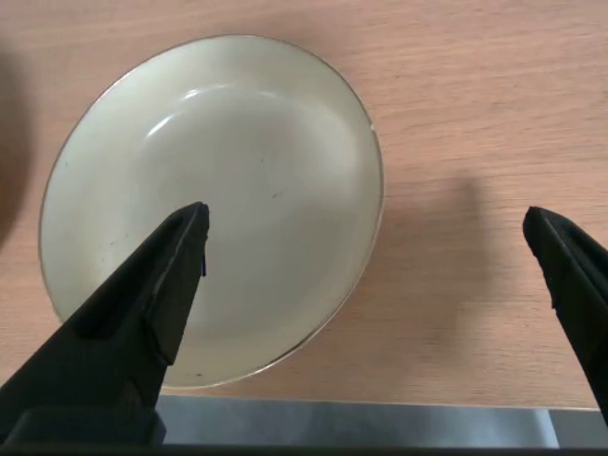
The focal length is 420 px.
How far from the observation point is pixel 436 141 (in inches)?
7.25

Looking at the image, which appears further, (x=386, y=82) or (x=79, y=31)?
(x=79, y=31)

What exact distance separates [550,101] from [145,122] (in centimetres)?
19.2

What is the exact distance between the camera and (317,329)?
0.158 m

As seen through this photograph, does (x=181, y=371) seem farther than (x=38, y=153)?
No

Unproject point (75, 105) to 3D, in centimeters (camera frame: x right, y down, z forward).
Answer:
(-13.4, -7.2, 25.4)

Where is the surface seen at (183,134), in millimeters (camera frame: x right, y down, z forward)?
(-61, -47, 215)

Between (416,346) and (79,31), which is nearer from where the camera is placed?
(416,346)

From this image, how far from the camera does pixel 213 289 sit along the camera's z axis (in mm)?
186

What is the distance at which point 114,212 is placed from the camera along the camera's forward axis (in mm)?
208

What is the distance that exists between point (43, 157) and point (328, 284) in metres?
0.184

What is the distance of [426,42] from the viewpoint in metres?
0.206

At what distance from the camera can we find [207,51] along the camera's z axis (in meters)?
0.197

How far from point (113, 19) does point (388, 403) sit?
282 millimetres

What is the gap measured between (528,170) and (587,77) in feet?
0.181

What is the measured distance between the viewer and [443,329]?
6.10 inches

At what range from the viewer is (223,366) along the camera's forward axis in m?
0.163

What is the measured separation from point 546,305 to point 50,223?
0.679ft

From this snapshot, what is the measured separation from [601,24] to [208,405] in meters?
0.247

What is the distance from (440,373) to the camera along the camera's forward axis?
0.492 ft

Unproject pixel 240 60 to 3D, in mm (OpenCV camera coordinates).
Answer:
(-30, -79, 198)
